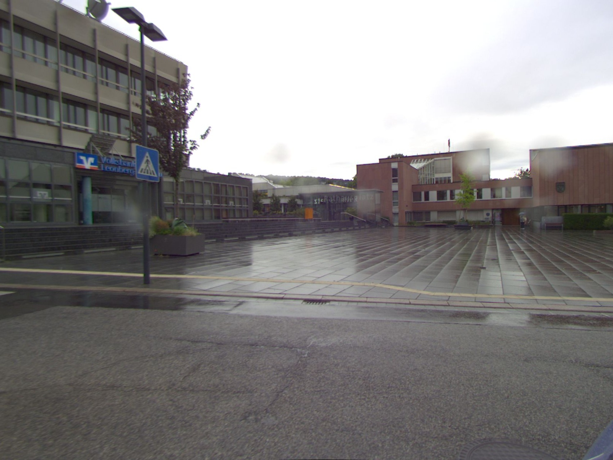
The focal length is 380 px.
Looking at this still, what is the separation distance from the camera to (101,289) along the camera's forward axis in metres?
8.56

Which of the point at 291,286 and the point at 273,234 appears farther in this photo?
the point at 273,234

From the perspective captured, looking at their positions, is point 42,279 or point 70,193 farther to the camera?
point 70,193

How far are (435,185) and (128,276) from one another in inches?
2246

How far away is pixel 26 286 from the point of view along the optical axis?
901 cm

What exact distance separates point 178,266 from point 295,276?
3667 millimetres

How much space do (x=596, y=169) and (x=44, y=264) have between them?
53.3 m

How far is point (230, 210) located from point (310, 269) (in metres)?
23.8

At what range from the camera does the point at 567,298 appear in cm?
760

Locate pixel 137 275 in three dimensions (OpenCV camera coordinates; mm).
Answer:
(-4354, 1138, 10078)

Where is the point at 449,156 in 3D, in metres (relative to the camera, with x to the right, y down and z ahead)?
(26.65, -13.08, 69.26)

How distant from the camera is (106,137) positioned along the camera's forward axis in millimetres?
24903

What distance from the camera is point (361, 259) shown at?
44.3 feet

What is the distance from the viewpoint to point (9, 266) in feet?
37.9

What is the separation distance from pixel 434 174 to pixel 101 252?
65452 mm

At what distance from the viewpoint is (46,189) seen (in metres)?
20.2

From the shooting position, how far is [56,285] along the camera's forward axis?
29.7 feet

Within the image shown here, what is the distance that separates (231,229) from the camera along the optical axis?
24.0 metres

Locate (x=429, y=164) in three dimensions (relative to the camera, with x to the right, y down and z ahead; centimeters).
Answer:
(2447, -1246, 7431)

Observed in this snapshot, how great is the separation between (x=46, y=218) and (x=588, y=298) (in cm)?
2335

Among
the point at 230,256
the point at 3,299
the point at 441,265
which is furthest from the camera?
the point at 230,256

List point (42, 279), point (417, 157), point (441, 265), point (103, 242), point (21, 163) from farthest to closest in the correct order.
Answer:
point (417, 157) > point (21, 163) > point (103, 242) > point (441, 265) > point (42, 279)

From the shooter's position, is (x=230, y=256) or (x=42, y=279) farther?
(x=230, y=256)
